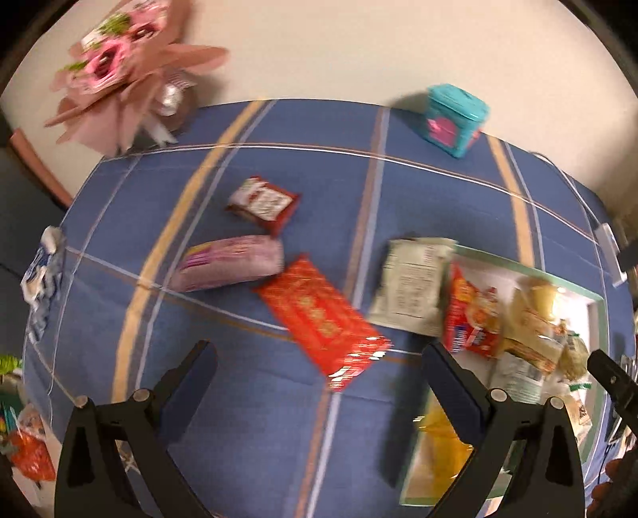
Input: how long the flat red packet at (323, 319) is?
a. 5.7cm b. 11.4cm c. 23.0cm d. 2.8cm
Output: b.
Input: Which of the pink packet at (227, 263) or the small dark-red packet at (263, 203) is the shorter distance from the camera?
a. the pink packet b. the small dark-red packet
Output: a.
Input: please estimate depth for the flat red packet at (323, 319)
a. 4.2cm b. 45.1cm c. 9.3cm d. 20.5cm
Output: d.
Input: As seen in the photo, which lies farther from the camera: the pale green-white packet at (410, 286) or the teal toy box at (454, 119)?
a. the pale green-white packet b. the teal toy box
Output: b.
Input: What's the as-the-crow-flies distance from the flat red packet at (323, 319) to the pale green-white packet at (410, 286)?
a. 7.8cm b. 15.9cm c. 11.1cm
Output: a.
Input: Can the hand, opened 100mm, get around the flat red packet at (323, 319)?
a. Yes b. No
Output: a.
